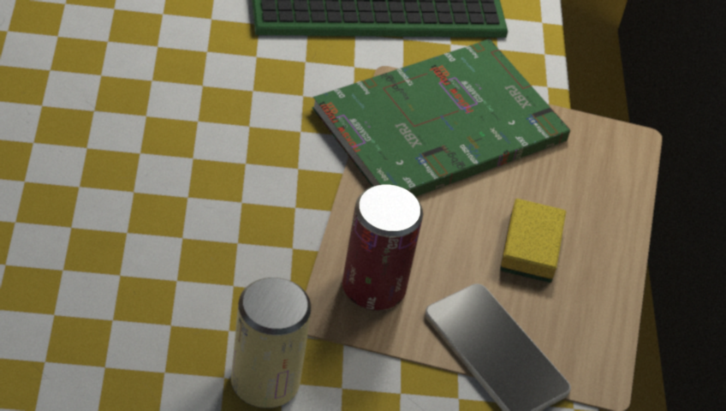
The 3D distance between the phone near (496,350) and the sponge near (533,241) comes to 0.14 m.
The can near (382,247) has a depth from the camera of 1.50 m.
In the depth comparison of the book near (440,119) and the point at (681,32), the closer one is the book near (440,119).
